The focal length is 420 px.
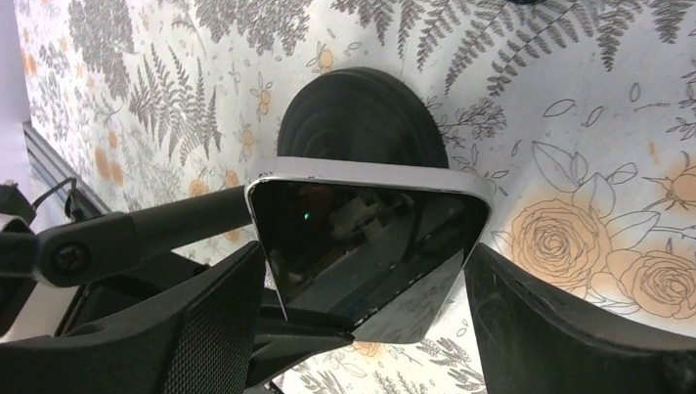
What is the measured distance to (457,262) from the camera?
0.483ft

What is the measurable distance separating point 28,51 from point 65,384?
70.7cm

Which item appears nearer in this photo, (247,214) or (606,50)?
(606,50)

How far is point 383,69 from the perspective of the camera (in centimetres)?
21.4

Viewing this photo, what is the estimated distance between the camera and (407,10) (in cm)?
19.8

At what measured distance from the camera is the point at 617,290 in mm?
163

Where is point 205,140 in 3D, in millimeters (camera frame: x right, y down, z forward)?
(-113, -45, 342)

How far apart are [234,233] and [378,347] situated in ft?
0.499

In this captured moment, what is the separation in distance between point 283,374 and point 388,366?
12.3cm

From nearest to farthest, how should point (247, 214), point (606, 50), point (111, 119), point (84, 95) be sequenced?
point (606, 50)
point (247, 214)
point (111, 119)
point (84, 95)

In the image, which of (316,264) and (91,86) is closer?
(316,264)

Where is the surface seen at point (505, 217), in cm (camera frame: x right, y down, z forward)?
(7.2, 0.9, 18.8)

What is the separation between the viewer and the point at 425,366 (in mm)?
241

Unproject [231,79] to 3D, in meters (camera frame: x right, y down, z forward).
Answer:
(-0.082, -0.083, 0.302)

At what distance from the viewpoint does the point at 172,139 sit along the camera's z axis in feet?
1.245

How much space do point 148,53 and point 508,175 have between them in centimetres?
33.0

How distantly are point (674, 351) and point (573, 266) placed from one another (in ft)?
0.462

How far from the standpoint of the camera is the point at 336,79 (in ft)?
0.714

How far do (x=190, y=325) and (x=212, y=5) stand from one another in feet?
0.886

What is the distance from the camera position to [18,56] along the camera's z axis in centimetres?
65.2

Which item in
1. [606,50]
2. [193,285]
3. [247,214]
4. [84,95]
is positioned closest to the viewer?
[193,285]

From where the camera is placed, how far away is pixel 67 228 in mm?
134

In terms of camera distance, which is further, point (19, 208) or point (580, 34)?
point (19, 208)
